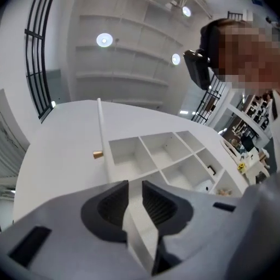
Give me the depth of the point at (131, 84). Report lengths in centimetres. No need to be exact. 387 cm
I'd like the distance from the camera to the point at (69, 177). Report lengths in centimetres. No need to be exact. 49 cm
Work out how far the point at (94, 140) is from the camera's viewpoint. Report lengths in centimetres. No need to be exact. 82 cm
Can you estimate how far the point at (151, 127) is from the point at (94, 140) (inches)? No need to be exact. 33 in
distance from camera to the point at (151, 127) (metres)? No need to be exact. 1.30 m
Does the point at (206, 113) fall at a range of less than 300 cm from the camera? No
